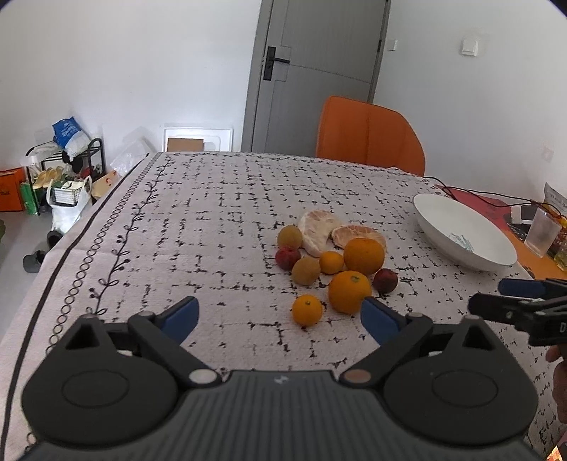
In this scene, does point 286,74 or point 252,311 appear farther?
point 286,74

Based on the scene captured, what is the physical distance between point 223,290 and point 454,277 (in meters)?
0.29

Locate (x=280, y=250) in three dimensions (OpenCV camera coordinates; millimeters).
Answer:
(-1, 13, 259)

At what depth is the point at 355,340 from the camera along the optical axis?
0.648 ft

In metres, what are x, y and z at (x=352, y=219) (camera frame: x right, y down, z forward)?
(0.101, -0.025, 0.369)

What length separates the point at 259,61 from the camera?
4.597ft

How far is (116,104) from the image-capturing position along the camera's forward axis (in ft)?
4.45

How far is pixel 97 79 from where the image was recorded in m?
1.22

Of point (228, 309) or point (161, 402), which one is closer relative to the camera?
point (161, 402)

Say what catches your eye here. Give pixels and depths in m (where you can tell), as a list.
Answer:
- shoe rack (64, 170): 1.303 m
- plastic cup (541, 231)
- patterned tablecloth (213, 220): 0.304 m
- empty white bowl (461, 227): 0.400 m
- orange chair (369, 135): 0.879 m

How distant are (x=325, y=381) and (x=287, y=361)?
130mm

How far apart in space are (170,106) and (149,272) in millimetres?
1643

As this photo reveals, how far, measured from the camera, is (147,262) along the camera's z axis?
0.23m

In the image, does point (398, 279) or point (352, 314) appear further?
point (398, 279)

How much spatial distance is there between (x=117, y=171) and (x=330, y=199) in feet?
5.06

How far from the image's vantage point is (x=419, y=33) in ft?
3.47

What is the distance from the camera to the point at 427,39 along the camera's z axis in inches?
39.81

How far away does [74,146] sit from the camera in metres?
1.23
